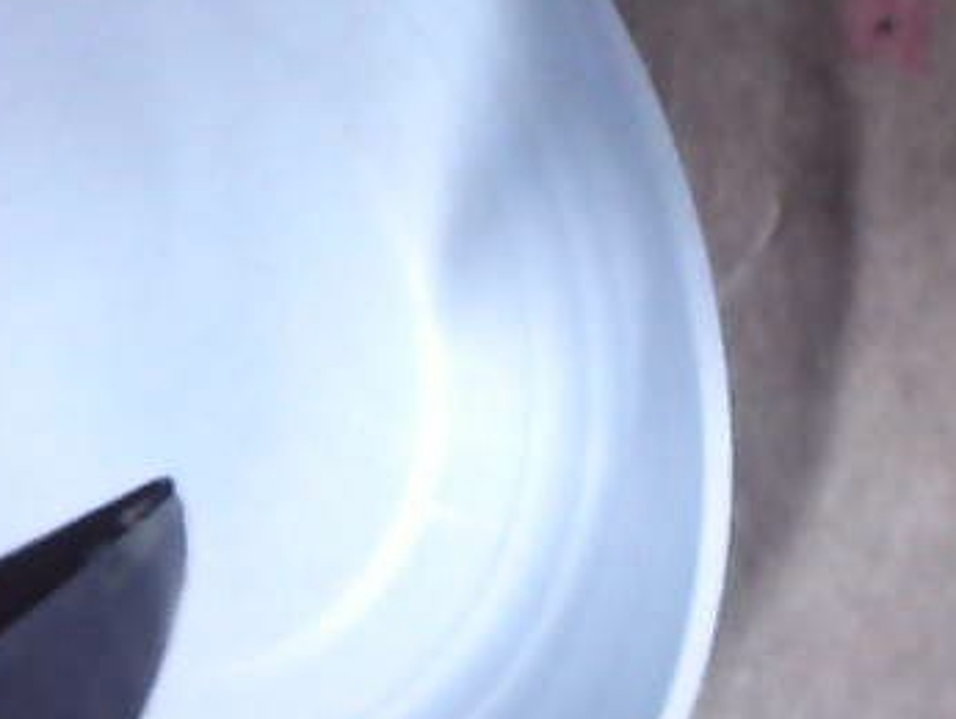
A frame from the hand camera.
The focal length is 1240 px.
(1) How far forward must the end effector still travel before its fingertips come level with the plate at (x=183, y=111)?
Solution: The plate at (x=183, y=111) is 5.7 centimeters ahead.
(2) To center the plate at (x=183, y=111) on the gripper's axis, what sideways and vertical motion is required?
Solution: Move 5.9 centimeters to the left and 3.0 centimeters up.
